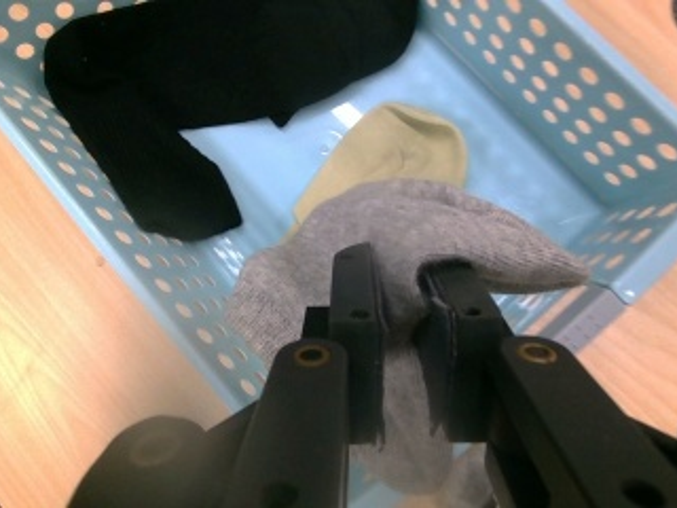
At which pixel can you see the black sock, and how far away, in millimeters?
[214, 64], 276 millimeters

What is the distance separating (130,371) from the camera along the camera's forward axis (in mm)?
291

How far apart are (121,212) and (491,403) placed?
213 mm

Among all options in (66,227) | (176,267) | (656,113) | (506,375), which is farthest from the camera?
(66,227)

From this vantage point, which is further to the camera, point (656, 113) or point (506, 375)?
point (656, 113)

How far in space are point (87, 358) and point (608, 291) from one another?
0.294 m

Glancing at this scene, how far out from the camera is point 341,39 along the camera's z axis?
10.09 inches

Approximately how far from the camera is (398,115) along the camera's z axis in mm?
260

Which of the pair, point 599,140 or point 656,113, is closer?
point 656,113

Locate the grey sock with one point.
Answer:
(405, 227)

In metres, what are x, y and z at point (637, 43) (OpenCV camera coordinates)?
(0.169, -0.119, 0.251)

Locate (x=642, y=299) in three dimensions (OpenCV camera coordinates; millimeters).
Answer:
(167, 25, 245)

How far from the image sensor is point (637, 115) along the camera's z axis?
18.2 centimetres

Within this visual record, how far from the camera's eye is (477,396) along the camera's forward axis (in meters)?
0.076

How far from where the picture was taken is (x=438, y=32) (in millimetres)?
262

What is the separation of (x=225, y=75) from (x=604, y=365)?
273mm

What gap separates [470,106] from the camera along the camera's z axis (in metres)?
0.262

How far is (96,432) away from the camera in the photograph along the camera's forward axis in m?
0.293

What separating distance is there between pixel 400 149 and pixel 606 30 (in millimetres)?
135
